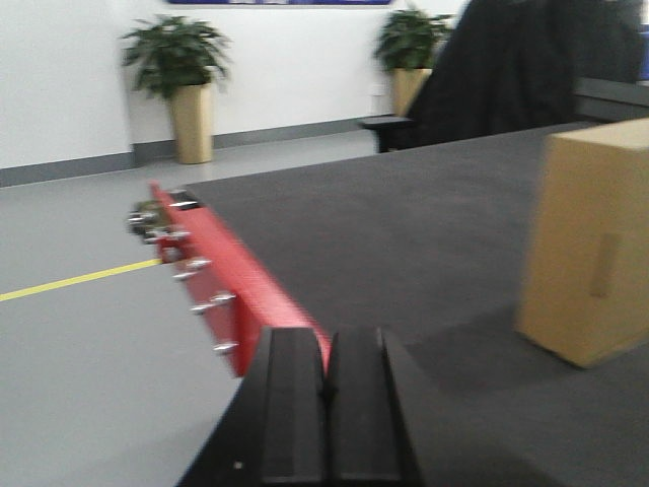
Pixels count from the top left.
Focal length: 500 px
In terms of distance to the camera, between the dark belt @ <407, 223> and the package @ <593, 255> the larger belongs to the dark belt.
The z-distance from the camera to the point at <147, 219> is sixty-nine centimetres.
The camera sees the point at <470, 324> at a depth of forty-four centimetres.
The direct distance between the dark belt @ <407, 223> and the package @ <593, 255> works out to thirty-two centimetres.
